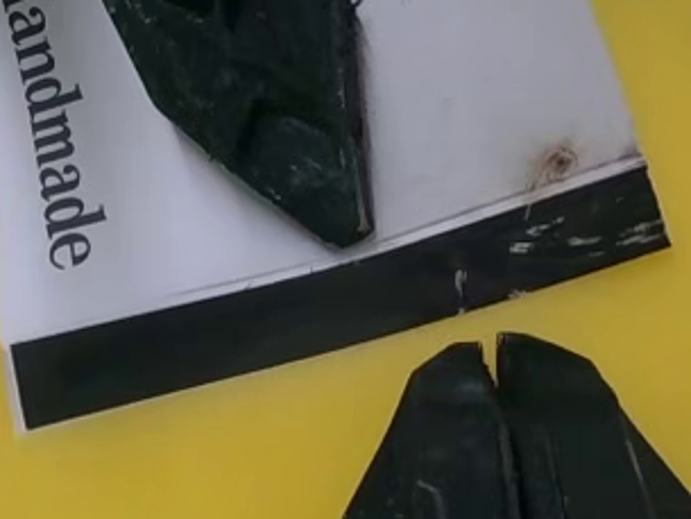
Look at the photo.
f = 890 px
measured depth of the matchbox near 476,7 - 0.111 metres
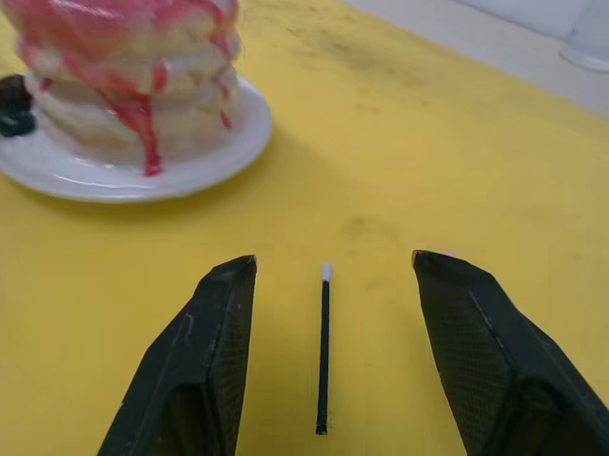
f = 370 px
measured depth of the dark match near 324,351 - 0.113 metres
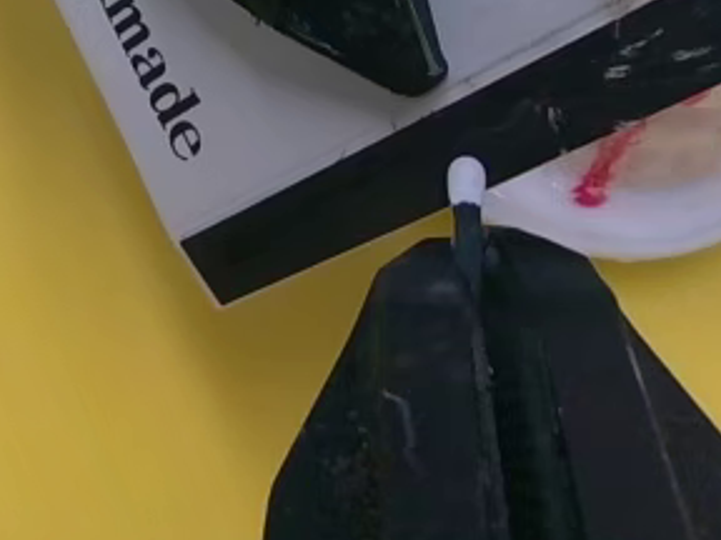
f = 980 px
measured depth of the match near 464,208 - 0.101 metres
